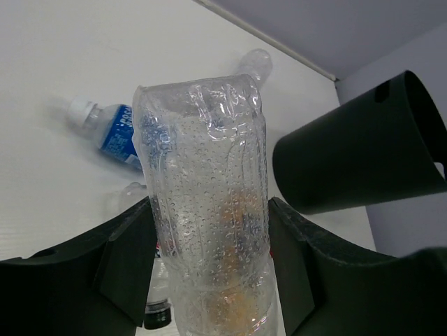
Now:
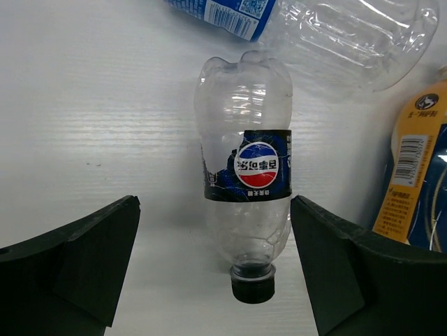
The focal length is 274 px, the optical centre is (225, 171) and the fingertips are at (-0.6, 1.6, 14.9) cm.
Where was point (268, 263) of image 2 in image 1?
[167, 301]
